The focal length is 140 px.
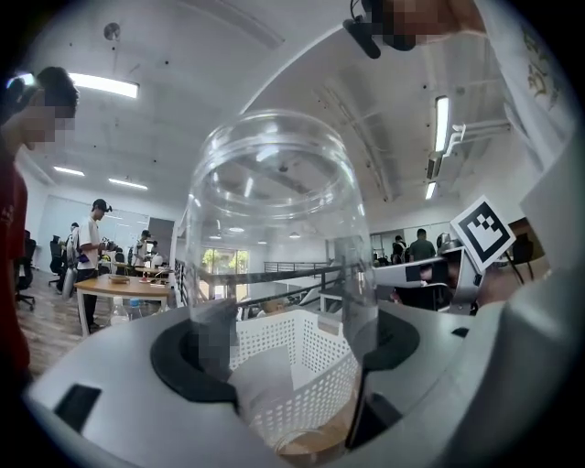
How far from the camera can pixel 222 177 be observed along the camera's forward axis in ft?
0.226

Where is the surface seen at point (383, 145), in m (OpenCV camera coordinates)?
(1.966, -1.923, 2.365)

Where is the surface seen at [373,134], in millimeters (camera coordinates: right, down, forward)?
(1575, -1948, 2116)

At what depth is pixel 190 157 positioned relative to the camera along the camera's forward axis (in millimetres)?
2826

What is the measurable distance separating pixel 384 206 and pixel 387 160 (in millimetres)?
2757

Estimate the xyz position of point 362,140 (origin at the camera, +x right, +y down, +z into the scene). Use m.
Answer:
(1.348, -1.808, 2.202)

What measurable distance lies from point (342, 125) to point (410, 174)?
9.627ft

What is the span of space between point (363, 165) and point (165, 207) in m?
6.315

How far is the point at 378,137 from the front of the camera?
218.7 cm

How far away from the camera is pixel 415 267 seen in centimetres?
13.6

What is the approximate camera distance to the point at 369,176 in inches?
146.91

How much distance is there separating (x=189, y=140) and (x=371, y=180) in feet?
16.967

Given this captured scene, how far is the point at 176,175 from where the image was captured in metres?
3.354

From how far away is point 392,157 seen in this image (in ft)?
8.818

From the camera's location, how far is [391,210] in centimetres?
489.1

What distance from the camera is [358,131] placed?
2.057m
